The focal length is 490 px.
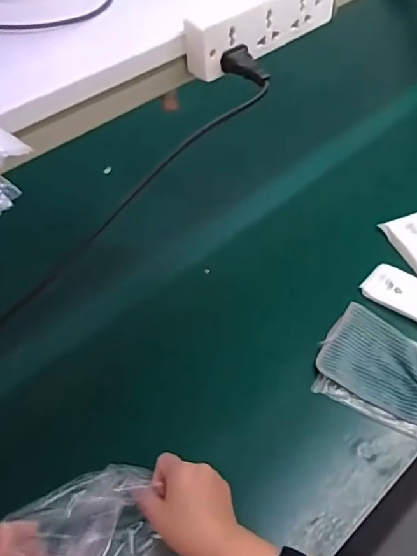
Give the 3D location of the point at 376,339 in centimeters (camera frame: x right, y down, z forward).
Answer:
(26.2, 9.5, 74.8)

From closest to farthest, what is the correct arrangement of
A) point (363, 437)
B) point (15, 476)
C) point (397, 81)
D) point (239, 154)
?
point (363, 437)
point (15, 476)
point (239, 154)
point (397, 81)

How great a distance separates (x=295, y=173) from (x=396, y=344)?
1.423 feet

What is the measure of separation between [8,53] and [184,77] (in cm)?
17.9

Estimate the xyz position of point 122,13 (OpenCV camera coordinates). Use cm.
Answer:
(-8.9, -27.8, 51.3)

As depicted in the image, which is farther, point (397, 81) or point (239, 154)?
point (397, 81)

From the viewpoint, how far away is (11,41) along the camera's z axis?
1.606ft

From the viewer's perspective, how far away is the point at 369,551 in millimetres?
1233

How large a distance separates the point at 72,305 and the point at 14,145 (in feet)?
1.832

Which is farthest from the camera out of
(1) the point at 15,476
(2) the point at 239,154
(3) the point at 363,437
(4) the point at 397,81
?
(4) the point at 397,81

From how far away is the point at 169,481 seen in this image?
1.629 ft

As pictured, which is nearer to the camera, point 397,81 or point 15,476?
point 15,476

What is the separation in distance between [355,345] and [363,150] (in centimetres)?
56.0

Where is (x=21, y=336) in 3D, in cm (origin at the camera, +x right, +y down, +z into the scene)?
(-28.0, 8.8, 76.3)

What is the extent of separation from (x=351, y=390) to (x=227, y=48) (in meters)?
0.509

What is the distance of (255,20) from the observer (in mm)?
424

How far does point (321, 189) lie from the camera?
1025 millimetres

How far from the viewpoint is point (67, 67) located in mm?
496

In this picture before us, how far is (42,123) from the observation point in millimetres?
381

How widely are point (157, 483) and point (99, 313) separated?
39.0 cm

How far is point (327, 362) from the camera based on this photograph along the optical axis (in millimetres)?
737

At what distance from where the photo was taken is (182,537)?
0.456 metres
